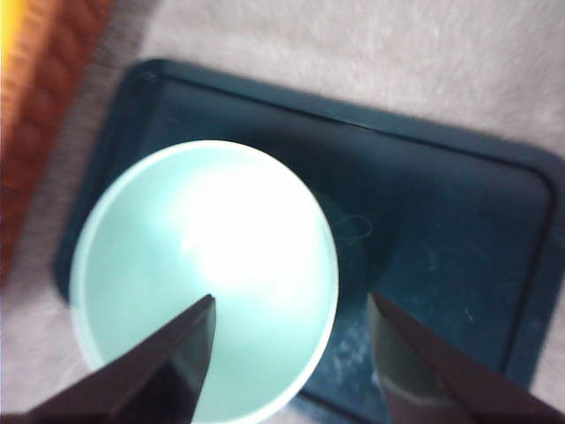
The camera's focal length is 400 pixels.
What's the range from the camera to point <335, 290> in inches? Reply in plain English. Answer: From where the picture was taken, point <335, 290> is about 6 in away.
Give a pixel on a bowl, and its distance along the optical axis in inches. Answer: <205, 277>, 9 in
